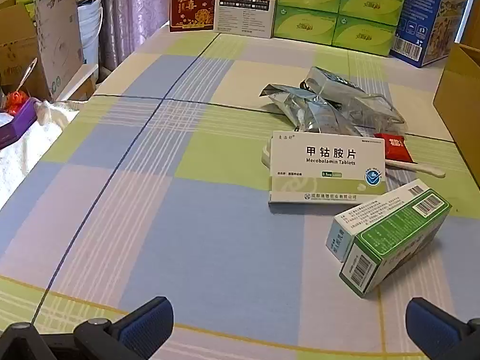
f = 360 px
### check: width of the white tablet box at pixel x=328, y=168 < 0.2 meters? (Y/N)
Y

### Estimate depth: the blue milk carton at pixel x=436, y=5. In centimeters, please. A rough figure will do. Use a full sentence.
The blue milk carton at pixel x=436, y=5 appears at a camera distance of 61 centimeters.

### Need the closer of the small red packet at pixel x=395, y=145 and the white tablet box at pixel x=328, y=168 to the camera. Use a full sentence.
Of the white tablet box at pixel x=328, y=168 and the small red packet at pixel x=395, y=145, the one nearer the lens is the white tablet box.

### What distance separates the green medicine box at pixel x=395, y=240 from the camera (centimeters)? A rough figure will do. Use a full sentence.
The camera is separated from the green medicine box at pixel x=395, y=240 by 28 centimeters.

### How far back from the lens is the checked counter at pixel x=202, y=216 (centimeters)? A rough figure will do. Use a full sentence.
Seen from the camera, the checked counter at pixel x=202, y=216 lies at a depth of 34 centimeters.

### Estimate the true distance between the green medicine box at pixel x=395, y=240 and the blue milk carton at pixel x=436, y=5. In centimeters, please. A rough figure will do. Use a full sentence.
The green medicine box at pixel x=395, y=240 and the blue milk carton at pixel x=436, y=5 are 61 centimeters apart.

